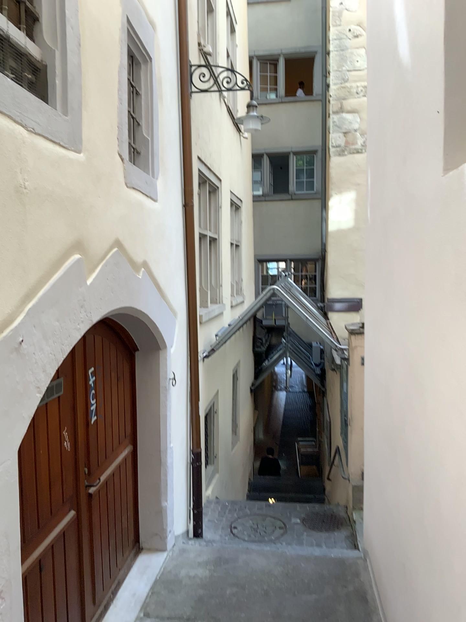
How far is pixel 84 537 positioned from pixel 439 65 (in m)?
3.29

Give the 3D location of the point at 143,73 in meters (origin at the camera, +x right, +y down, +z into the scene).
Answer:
(-0.66, -1.72, 3.77)

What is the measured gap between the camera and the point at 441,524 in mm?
2098

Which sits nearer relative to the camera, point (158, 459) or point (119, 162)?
point (119, 162)

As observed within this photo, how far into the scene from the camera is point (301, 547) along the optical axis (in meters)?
4.67

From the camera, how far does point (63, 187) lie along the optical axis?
238cm

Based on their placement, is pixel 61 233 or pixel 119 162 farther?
pixel 119 162

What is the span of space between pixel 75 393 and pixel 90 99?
1.68 m

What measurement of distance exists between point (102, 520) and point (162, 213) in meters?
2.43

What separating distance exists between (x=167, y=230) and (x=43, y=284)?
2.44m

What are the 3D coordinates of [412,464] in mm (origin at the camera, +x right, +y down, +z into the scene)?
(915, 792, 2654)

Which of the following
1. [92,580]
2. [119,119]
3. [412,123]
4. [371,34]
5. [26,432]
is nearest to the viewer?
[26,432]

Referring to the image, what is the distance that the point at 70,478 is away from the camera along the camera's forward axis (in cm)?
311

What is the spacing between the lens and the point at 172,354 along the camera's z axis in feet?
14.9

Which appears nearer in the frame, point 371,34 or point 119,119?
point 119,119

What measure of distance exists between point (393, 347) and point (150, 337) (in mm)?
1882

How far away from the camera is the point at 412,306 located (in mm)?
2709

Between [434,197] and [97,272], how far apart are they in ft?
5.71

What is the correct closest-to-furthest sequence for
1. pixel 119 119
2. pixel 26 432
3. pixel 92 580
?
pixel 26 432 < pixel 119 119 < pixel 92 580

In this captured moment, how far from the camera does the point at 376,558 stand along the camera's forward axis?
3.74 meters

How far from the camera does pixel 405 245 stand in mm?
2891

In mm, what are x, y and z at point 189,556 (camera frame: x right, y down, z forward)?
(-385, 2128, 4465)

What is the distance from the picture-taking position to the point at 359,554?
14.8ft
